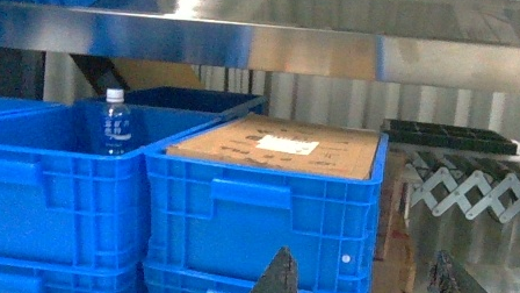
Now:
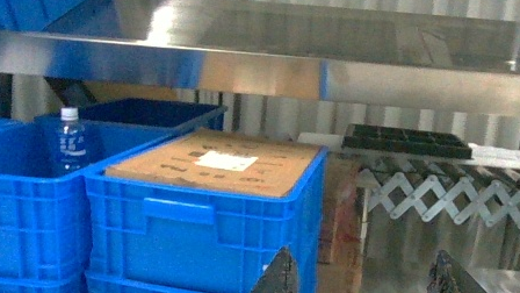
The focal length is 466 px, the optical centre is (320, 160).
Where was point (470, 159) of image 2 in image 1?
[515, 155]
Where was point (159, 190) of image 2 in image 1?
[229, 170]
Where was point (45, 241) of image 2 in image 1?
[103, 225]
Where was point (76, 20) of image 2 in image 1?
out of view
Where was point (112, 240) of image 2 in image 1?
[173, 225]
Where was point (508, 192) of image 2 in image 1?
out of view
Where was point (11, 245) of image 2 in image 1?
[65, 230]
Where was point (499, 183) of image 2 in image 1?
out of view
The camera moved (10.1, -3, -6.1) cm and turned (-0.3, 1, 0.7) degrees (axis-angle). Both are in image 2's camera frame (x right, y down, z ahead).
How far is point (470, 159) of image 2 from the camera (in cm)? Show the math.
In image 1: (515, 155)
Lens distortion: small
Without the rotation = (515, 155) rotated by (0.3, -1, -0.7) degrees = (505, 150)
Disparity in x = 505 - 470 = 35 px
Pixels from centre = 505 - 320 = 185 px
Depth = (focal length * move right - pixels from centre * move ahead) / disparity = (466 * 10.1 - 185 * (-6.1)) / 35 = (4706.6 - (-1128.5)) / 35 = 5835.1 / 35 = 166.7 cm
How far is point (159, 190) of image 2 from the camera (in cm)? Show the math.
In image 1: (229, 170)
Lens distortion: small
Without the rotation = (229, 170) rotated by (0.3, -1, -0.7) degrees = (221, 169)
Disparity in x = 221 - 159 = 62 px
Pixels from centre = 221 - 320 = -99 px
Depth = (focal length * move right - pixels from centre * move ahead) / disparity = (466 * 10.1 - (-99) * (-6.1)) / 62 = (4706.6 - 603.9) / 62 = 4102.7 / 62 = 66.2 cm
